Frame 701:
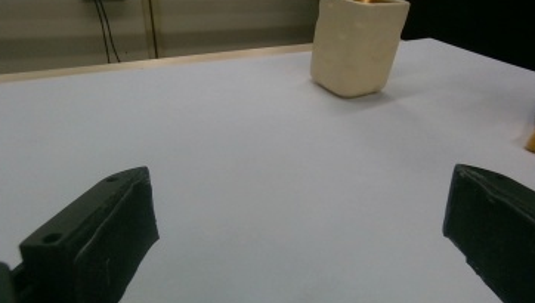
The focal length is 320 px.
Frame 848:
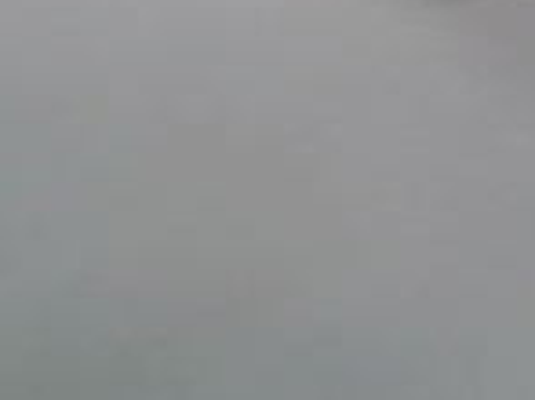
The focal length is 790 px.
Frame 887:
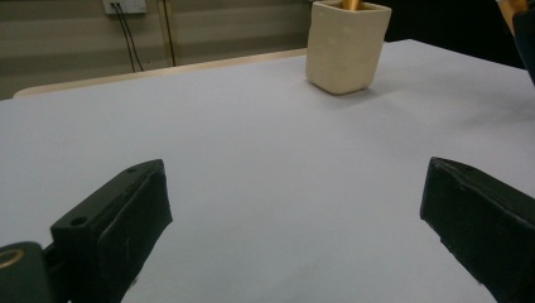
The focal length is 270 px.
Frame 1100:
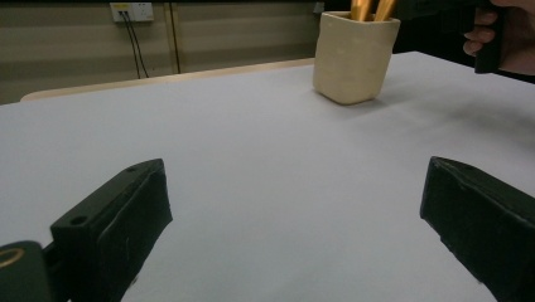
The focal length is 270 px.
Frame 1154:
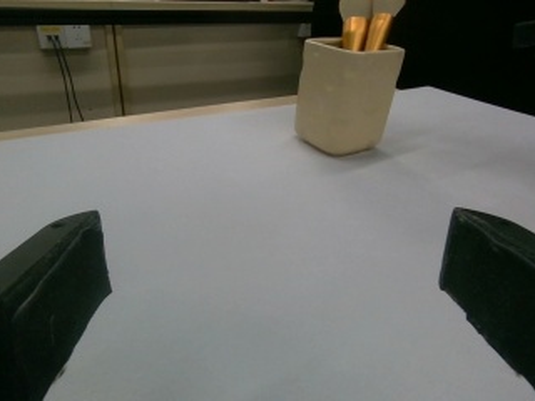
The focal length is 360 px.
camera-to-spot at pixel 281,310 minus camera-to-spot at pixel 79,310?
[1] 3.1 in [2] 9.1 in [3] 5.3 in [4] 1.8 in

3

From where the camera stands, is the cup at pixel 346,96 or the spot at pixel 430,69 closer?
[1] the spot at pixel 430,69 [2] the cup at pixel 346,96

2

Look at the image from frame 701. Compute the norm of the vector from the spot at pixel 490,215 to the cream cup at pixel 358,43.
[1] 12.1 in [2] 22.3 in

1

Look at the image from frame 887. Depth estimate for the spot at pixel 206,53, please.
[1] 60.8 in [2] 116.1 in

1

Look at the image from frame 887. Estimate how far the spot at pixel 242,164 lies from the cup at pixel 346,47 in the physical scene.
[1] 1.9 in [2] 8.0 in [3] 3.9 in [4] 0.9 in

2

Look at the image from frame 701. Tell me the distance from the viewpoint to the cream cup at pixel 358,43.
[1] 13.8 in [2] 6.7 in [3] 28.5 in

1

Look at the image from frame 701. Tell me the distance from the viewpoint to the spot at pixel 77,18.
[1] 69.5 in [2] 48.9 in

2

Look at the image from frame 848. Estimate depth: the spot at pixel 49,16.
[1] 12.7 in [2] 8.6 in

1

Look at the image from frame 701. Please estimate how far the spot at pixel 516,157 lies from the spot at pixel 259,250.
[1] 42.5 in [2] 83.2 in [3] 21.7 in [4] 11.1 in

4

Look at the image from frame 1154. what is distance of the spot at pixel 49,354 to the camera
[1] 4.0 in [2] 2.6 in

2

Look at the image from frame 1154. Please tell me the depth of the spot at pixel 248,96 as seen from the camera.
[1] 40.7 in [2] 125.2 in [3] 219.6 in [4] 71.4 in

4

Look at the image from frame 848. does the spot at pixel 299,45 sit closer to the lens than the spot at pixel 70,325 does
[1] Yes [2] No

2

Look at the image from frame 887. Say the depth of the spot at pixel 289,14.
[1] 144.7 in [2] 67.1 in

2

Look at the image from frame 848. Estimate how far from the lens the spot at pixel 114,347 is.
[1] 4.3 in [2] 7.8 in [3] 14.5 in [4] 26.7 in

2

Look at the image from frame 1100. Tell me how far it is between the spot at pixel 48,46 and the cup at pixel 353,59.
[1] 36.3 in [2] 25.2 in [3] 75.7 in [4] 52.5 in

4

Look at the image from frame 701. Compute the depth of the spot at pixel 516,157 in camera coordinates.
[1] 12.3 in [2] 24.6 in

1

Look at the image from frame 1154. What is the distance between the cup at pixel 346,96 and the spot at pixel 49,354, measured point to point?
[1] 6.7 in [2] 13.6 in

2

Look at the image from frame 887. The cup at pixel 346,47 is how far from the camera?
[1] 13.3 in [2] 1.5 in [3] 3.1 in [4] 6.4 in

1

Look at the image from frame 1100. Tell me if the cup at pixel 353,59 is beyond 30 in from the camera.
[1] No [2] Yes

1

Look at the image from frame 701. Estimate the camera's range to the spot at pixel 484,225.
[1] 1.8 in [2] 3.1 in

2

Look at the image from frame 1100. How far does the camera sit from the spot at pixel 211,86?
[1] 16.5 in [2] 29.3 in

1

